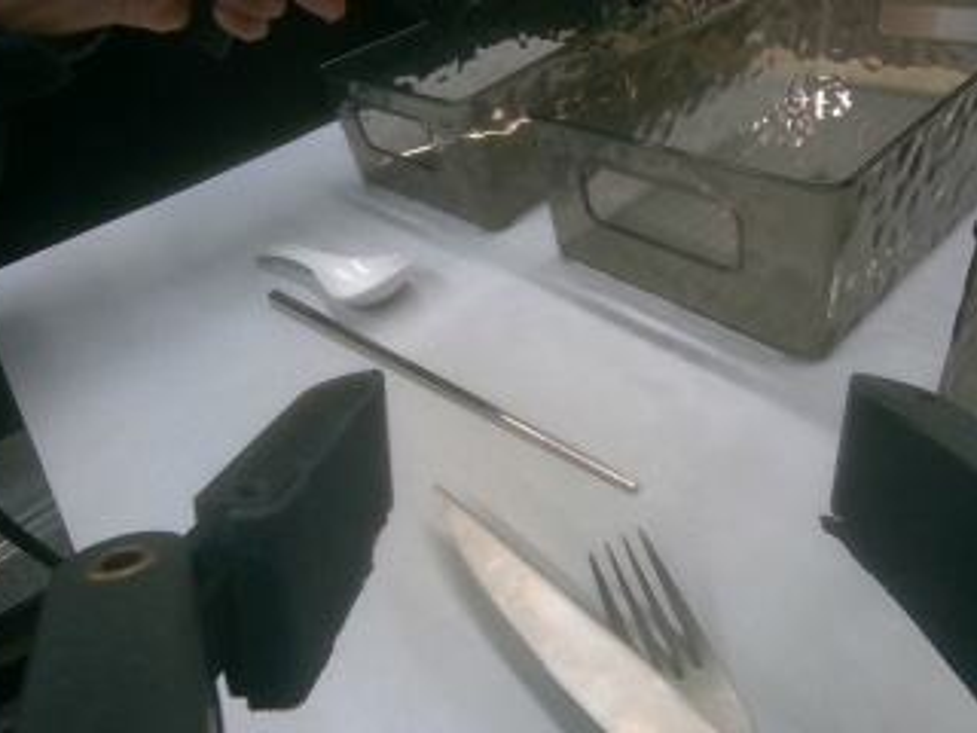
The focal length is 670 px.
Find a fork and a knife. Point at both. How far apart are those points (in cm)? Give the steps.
Fork: pixel (676, 649), depth ≈ 18.5 cm
Knife: pixel (609, 679), depth ≈ 17.1 cm
Gap in the image plane ≈ 2.0 cm
Depth gap = 18.5 − 17.1 = 1.4 cm
Total distance = √(gap in the image plane² + depth gap²) = √(2.0² + 1.4²) = 2.4 cm
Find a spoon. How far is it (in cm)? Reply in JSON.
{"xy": [355, 279], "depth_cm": 34.4}
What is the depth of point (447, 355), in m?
0.301
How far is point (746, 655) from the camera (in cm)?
18.2
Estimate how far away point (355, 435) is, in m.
0.083
